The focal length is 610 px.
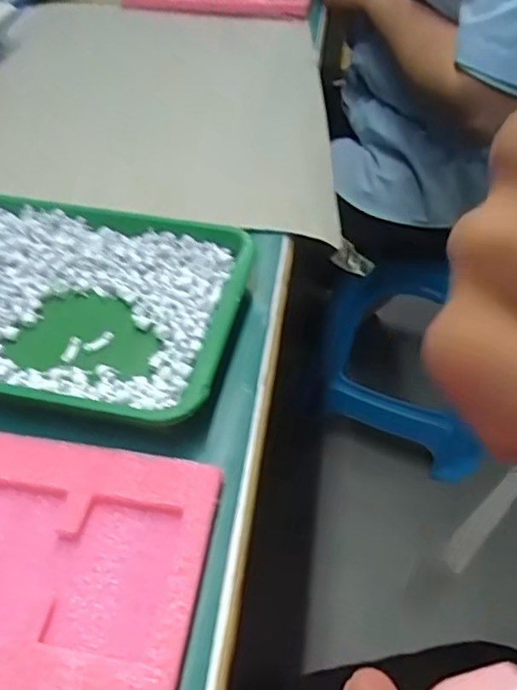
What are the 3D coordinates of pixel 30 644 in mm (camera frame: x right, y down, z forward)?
(-88, 115, 226)

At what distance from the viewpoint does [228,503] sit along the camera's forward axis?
287mm

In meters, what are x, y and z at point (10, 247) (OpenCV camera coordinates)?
(-0.160, -0.063, 0.390)

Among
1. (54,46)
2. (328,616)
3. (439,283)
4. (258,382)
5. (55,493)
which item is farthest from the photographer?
(328,616)

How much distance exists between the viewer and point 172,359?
0.337m

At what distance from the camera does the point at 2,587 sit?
24.6cm

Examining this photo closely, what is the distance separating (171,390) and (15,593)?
0.119m

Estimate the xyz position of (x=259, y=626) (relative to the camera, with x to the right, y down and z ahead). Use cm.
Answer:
(0.2, 52.9, 111.7)

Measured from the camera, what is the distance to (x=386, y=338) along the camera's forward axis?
1.409 meters

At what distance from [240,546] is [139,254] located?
205 mm

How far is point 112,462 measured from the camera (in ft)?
0.927

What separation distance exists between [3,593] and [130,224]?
0.815 feet

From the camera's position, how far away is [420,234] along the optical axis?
0.836 meters

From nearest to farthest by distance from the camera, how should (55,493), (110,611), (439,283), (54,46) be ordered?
(110,611) → (55,493) → (54,46) → (439,283)

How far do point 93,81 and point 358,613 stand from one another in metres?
1.023

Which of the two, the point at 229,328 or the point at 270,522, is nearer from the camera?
the point at 229,328

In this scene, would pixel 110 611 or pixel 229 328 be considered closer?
pixel 110 611

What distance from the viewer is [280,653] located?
1.102m

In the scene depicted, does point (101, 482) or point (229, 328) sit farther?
point (229, 328)

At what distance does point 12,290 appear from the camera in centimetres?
37.4

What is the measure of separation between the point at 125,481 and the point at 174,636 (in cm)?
7.5

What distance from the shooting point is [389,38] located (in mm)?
753
